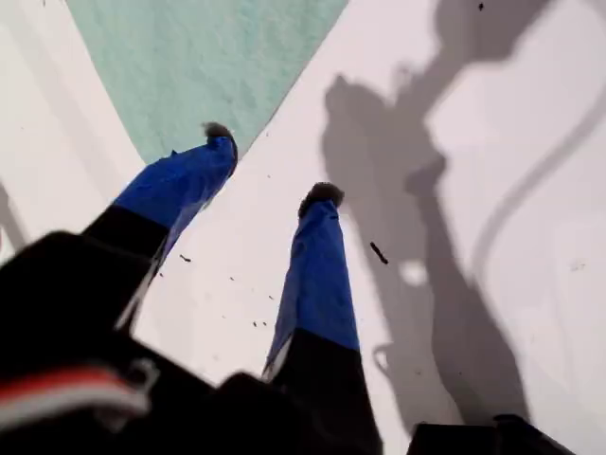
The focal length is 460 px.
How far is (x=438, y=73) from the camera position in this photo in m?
0.25

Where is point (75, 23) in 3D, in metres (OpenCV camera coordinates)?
(-0.170, -0.154, 0.354)

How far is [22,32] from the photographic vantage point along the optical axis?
382mm

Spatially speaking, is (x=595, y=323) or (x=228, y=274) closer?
(x=595, y=323)

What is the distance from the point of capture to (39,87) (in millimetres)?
387

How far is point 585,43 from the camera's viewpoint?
0.718 feet

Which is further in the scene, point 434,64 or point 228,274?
point 228,274

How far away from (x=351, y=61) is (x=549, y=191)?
0.13 m

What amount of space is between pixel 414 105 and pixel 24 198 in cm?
35.9

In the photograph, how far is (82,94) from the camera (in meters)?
0.37

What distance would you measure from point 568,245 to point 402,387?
13.4cm

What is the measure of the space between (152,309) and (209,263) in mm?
77

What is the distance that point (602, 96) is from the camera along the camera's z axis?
22.2 centimetres

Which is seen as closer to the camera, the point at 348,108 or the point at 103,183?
the point at 348,108

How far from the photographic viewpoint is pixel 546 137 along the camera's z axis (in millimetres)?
237

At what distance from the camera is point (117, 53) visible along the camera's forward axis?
34.2 centimetres

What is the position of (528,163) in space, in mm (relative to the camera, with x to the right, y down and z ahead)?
(119, -33, 243)

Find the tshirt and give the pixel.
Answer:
(199, 57)
